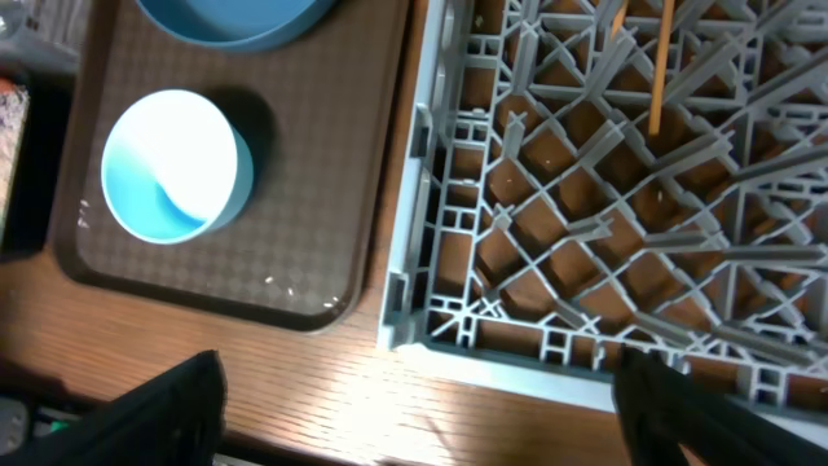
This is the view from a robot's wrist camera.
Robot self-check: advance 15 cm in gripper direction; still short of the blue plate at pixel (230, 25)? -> Yep.
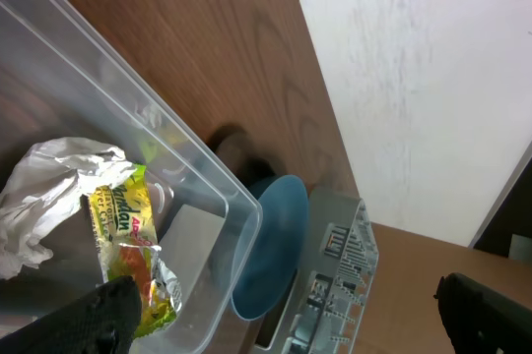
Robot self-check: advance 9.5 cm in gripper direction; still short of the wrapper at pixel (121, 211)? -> Yep.
